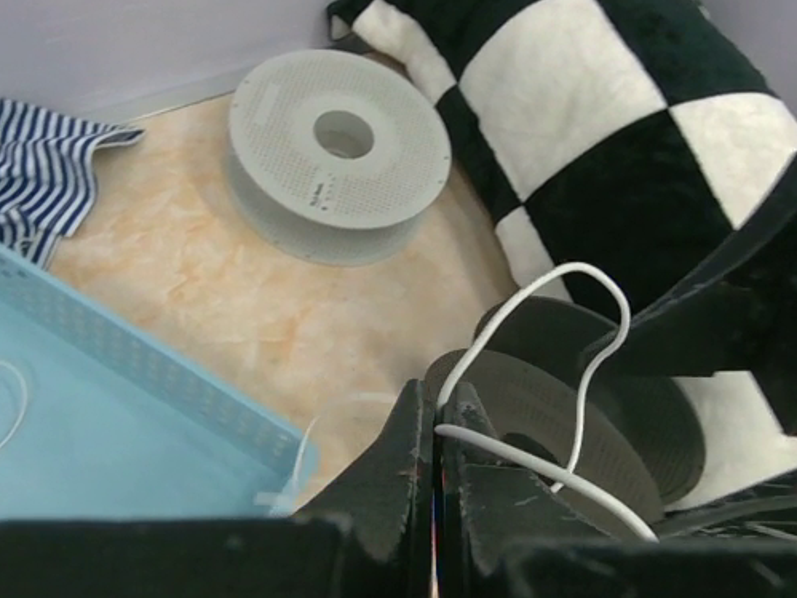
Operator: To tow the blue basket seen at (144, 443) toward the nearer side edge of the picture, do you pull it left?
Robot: yes
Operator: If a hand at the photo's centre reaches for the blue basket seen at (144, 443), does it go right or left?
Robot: left
